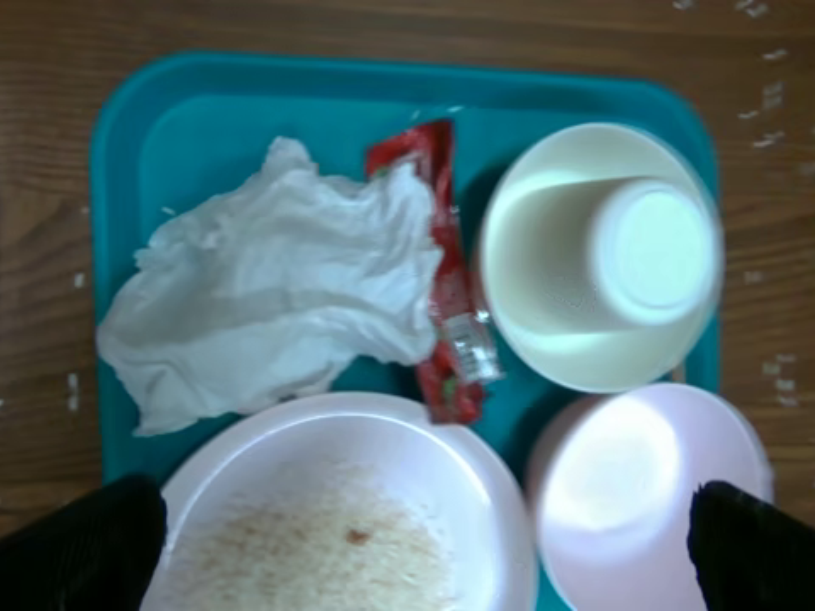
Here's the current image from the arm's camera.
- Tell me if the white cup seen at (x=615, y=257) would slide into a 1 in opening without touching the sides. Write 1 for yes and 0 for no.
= 0
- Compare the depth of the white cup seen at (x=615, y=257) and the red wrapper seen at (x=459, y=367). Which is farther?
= red wrapper
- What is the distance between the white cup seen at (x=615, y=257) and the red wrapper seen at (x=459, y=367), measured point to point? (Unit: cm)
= 8.2
